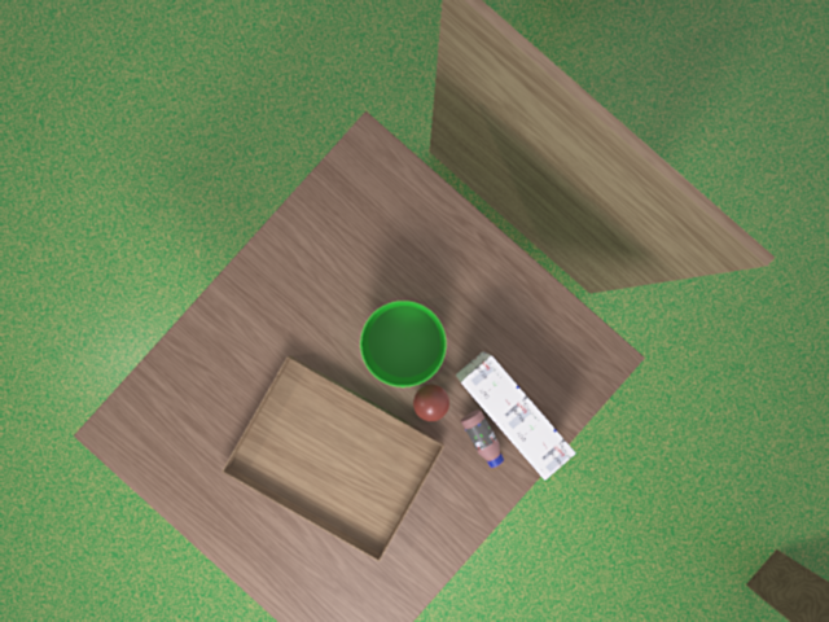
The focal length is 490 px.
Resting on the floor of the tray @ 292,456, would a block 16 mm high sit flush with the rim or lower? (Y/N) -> Y.
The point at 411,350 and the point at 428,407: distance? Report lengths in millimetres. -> Approx. 118 mm.
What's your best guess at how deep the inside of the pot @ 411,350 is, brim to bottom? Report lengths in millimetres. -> Approx. 104 mm.
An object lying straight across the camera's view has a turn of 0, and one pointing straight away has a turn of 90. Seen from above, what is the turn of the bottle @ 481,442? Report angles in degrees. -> Approx. 61 degrees.
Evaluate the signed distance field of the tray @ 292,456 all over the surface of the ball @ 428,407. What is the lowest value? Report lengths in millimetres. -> Approx. 25 mm.
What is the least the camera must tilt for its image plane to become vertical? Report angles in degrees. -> Approx. 89 degrees.
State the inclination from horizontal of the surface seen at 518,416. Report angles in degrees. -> Approx. 0 degrees.
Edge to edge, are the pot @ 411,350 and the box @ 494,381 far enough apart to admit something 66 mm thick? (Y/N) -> N.
